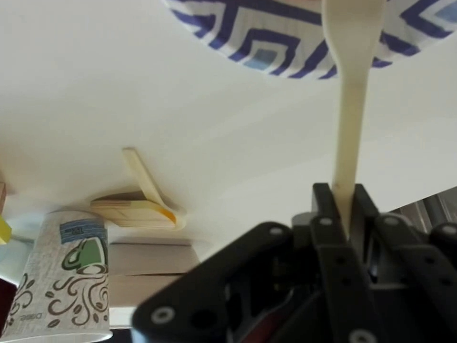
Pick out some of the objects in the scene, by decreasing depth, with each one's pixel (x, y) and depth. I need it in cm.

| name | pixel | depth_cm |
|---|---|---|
| white cardboard box | [124, 259] | 41.7 |
| white cardboard box | [126, 292] | 39.9 |
| wooden utensil | [352, 29] | 13.5 |

